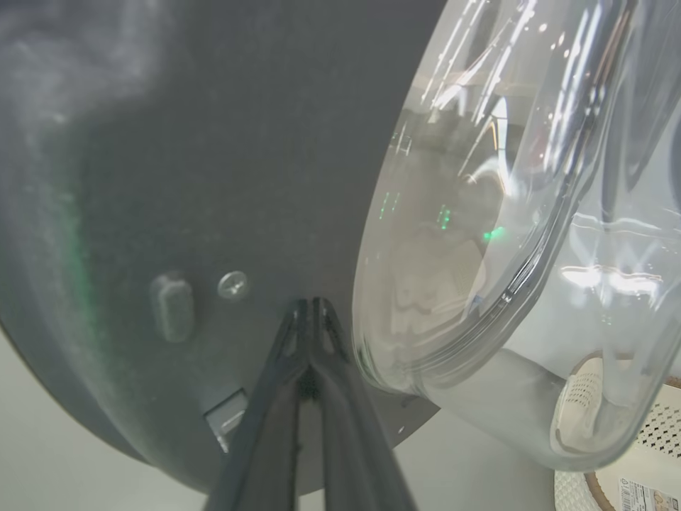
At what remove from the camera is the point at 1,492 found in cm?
41.4

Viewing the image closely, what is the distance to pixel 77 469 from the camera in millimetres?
451

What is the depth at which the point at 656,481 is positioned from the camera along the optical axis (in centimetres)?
46.2

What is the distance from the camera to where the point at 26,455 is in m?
0.450

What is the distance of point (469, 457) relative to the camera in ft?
1.634

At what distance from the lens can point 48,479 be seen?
0.438m
